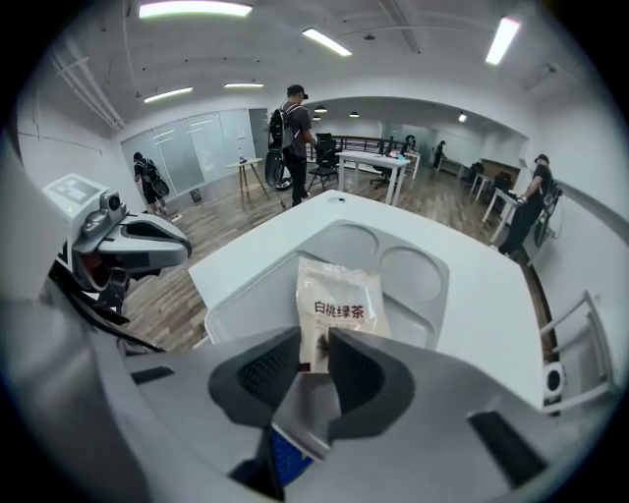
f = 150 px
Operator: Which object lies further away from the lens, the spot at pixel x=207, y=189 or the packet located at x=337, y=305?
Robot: the spot at pixel x=207, y=189
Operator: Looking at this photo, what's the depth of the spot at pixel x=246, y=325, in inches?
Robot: approximately 5.0 inches
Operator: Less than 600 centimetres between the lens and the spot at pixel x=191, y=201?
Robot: yes
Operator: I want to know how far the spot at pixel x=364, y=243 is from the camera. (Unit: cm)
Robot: approximately 21.0 centimetres
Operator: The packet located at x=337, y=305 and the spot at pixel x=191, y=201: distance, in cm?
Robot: approximately 420.4 centimetres
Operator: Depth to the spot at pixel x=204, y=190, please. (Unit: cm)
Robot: approximately 337.2 centimetres
